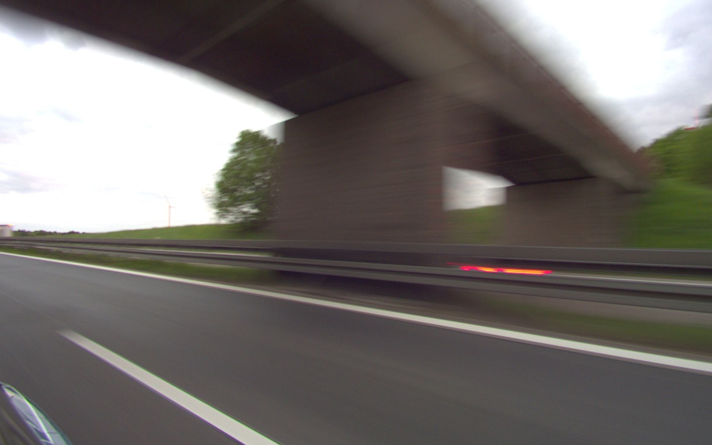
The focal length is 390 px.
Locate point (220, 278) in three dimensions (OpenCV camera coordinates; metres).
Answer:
(-3.84, 1.55, 10.86)

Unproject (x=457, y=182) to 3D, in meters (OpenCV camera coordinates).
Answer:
(1.98, -0.77, 7.68)

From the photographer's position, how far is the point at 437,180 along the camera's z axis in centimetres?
758

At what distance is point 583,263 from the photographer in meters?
7.73

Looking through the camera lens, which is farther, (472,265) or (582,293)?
(472,265)

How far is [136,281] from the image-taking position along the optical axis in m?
10.7

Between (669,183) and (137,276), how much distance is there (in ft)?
98.7

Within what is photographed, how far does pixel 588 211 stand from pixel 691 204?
25.0 feet

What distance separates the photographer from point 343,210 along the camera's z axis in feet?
29.8

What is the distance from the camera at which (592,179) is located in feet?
61.1

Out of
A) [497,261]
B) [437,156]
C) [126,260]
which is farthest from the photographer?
[126,260]

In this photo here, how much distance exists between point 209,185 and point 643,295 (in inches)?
1900

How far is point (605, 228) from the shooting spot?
18.2m

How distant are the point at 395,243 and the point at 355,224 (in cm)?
150

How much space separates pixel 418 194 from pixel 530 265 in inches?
111

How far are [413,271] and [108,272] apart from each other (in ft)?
38.0

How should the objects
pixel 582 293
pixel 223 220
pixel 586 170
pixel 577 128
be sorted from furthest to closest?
pixel 223 220, pixel 586 170, pixel 577 128, pixel 582 293

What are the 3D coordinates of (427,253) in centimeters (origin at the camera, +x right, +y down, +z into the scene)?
(141, 58, 764)

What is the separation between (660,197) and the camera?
23.3 metres

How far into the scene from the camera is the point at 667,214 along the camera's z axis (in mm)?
21196

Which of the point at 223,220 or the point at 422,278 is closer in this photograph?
the point at 422,278

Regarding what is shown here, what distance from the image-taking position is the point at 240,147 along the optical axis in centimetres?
4045

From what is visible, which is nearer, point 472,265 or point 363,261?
point 472,265
